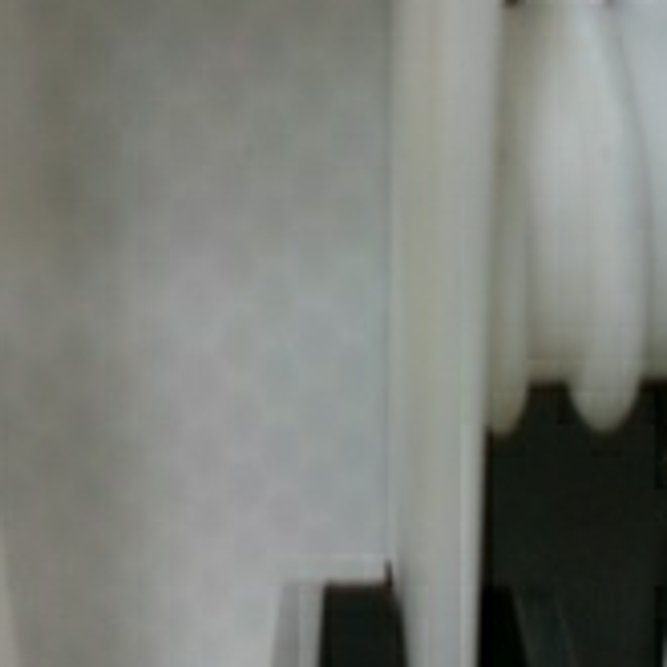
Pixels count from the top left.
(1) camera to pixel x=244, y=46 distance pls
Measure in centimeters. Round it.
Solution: Maybe 9 cm.
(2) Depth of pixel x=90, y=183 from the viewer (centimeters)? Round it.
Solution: Somewhere near 10 cm.
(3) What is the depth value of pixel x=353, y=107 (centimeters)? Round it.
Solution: Approximately 9 cm.
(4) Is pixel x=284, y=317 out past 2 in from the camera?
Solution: yes
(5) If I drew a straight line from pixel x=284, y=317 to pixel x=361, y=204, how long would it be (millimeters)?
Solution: My estimate is 15 mm.
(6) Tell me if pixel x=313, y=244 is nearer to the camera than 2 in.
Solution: no
